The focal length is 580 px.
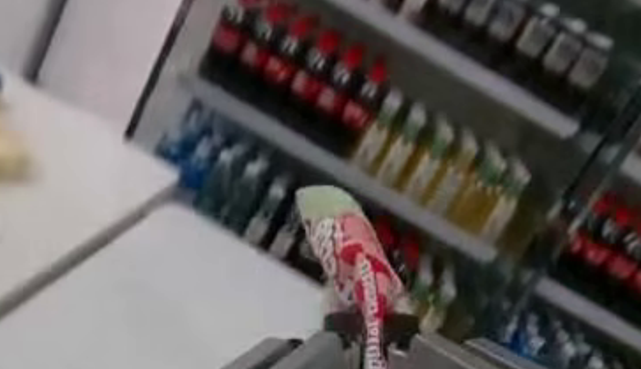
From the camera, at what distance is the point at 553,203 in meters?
1.322

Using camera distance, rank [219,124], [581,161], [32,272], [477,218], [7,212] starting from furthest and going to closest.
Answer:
[219,124] → [477,218] → [581,161] → [7,212] → [32,272]

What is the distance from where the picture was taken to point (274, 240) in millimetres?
1506

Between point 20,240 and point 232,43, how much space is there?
1.020 metres

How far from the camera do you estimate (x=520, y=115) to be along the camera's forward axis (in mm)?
1658

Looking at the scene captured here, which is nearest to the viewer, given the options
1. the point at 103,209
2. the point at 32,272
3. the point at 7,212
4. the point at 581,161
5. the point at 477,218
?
the point at 32,272

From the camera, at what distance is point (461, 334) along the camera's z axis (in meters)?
1.428

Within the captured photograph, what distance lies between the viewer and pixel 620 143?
124.9 cm

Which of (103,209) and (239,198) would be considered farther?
(239,198)

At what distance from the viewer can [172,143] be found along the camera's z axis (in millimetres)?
1484

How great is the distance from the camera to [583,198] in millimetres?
1262

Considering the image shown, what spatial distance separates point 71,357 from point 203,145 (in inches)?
45.28

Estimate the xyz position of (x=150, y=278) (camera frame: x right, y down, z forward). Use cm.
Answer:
(-14.5, 8.0, 50.2)

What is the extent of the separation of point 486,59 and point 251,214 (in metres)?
0.697

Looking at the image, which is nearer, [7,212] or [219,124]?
[7,212]

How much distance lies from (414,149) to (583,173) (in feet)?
1.278

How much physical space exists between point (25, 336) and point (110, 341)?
0.056 m

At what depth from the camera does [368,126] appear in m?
1.424

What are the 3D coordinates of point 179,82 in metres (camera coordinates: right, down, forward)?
(-0.344, -0.250, 1.432)

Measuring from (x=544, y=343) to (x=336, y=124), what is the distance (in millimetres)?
807

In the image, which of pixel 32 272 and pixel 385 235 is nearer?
pixel 32 272

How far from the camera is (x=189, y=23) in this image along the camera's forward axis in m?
1.341

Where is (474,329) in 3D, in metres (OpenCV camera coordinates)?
(0.371, 0.348, 1.394)
